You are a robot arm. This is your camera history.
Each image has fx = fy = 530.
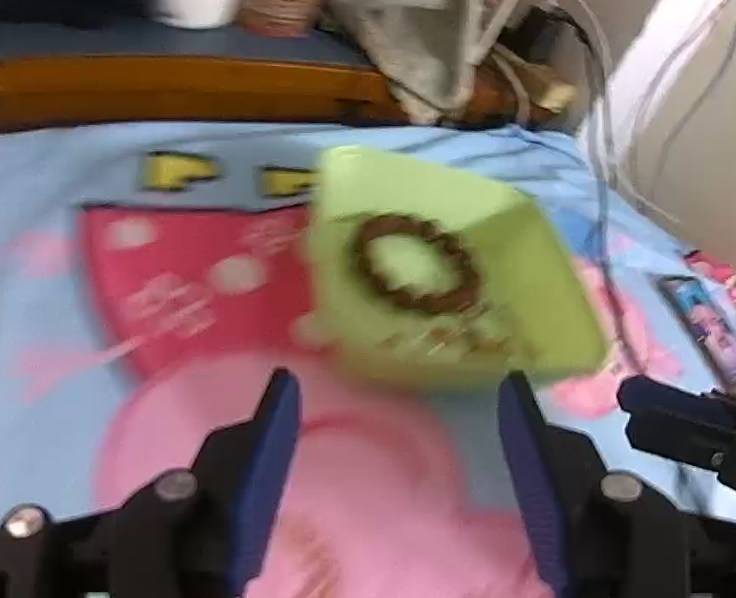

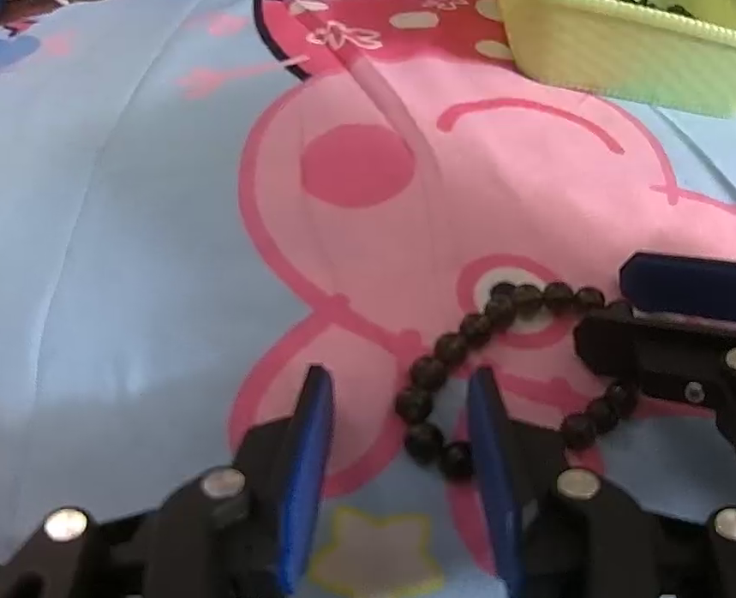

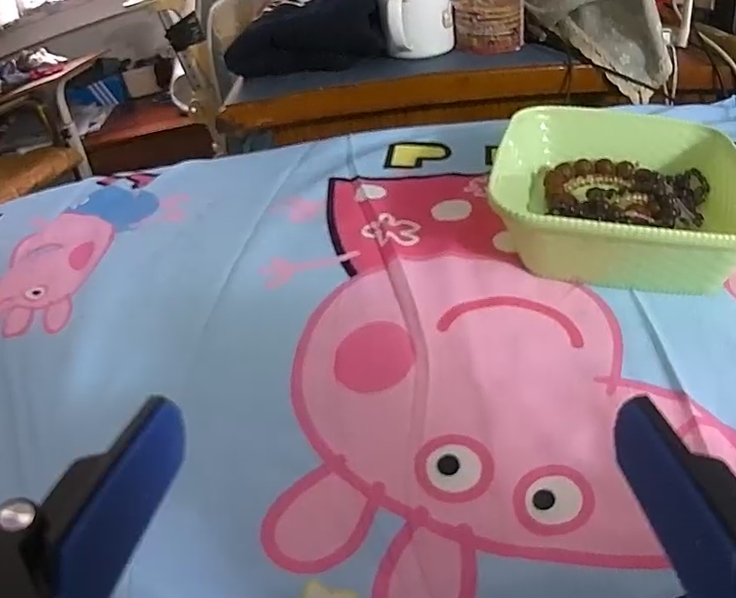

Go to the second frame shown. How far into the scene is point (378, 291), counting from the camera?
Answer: Approximately 149 mm.
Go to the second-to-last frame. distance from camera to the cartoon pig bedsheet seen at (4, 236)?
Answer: Approximately 163 mm.
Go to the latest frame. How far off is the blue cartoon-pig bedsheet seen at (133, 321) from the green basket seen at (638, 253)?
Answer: Approximately 303 mm.
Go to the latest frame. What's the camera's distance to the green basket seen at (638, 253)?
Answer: Approximately 253 mm.
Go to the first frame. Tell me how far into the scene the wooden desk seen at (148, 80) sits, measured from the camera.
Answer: Approximately 375 mm.
